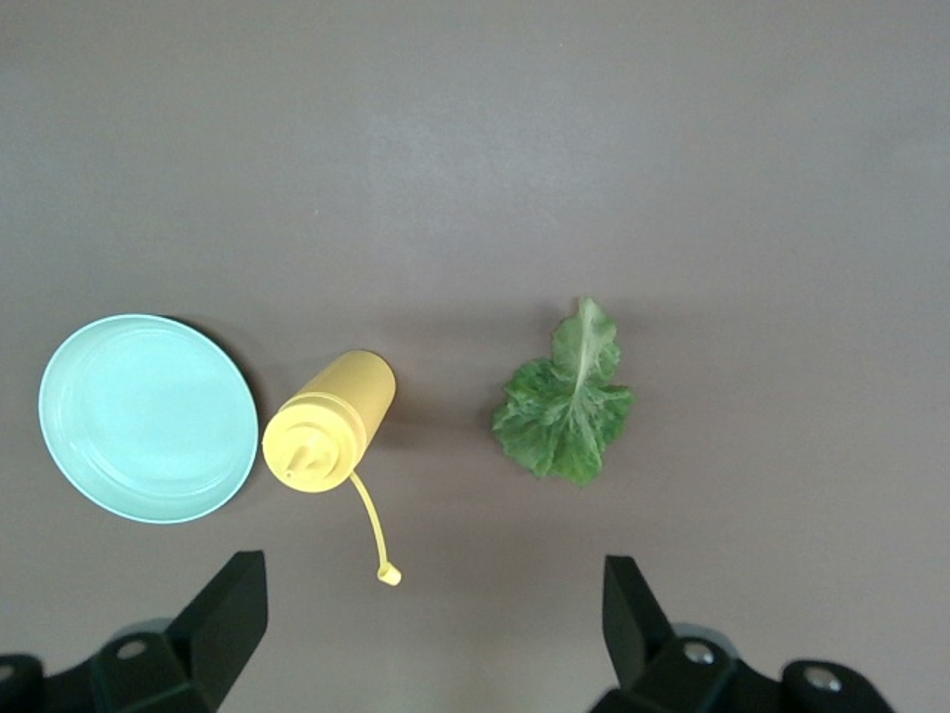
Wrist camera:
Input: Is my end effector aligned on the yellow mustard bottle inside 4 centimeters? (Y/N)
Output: N.
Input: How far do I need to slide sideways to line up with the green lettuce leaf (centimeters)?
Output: right: 8.6
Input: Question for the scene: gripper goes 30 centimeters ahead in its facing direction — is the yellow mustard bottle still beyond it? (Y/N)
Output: N.
